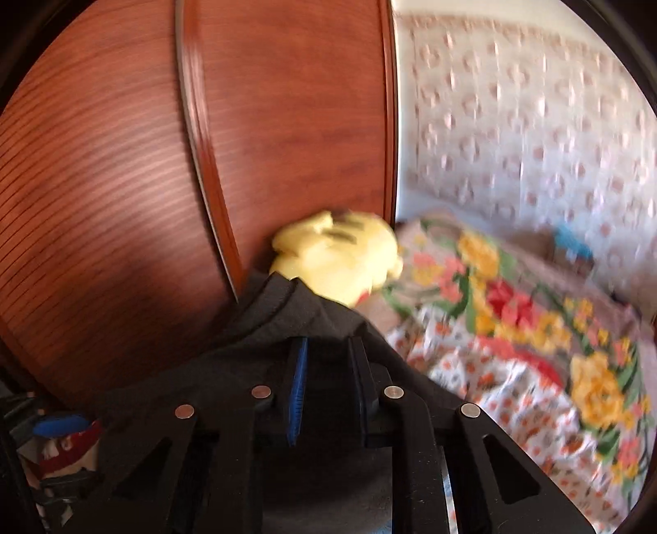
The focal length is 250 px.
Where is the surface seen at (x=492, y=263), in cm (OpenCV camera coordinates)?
(65.4, -6.7, 84.3)

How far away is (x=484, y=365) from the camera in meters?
0.513

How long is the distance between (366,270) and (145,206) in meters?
0.614

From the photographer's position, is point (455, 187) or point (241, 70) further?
point (455, 187)

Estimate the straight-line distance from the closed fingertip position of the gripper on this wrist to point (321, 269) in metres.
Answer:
0.539

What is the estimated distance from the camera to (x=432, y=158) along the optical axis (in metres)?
1.596

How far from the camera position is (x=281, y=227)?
77.3 cm

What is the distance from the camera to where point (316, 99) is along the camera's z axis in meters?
0.624

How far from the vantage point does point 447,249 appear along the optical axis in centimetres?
91.3

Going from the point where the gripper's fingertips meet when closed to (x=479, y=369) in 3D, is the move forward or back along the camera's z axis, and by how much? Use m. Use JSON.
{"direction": "forward", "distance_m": 0.378}

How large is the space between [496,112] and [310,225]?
1.445m

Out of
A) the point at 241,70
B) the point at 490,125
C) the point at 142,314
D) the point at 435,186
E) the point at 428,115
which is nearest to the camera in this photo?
the point at 241,70

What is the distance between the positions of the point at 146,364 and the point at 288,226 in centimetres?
64.1

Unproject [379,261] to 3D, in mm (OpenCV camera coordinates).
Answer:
(165, -57, 776)

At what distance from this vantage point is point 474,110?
116.0 centimetres

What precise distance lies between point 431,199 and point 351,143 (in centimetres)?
123.3

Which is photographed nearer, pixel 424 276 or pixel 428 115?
pixel 424 276

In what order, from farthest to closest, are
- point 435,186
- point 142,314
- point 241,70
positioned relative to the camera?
point 435,186 > point 142,314 > point 241,70

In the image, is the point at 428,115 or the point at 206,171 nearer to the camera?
the point at 206,171

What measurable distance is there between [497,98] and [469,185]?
0.683 m

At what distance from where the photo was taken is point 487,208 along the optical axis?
146.8 centimetres

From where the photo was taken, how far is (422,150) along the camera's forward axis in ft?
5.311

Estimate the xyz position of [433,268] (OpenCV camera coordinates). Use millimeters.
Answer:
(375, -40, 836)

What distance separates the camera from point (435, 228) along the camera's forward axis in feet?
3.375

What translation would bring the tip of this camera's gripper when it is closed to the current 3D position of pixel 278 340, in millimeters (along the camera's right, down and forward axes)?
(-29, -1, 15)

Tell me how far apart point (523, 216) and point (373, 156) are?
3.862ft

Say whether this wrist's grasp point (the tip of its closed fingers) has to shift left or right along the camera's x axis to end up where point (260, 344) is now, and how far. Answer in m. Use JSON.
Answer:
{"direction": "left", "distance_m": 0.040}
